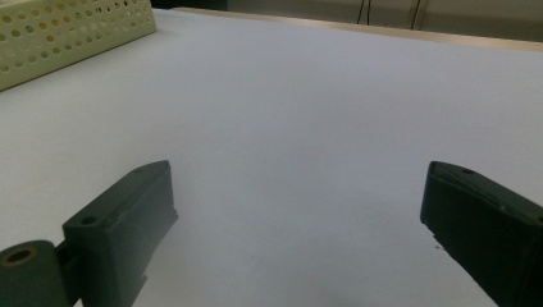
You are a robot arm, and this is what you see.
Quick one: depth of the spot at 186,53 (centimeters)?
about 38.6 cm
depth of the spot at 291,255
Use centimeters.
about 15.0 cm
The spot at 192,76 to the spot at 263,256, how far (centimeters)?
about 24.6 cm
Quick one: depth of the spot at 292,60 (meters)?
about 0.341 m
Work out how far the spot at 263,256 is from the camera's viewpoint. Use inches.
about 5.9 in
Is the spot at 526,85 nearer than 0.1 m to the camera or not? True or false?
false
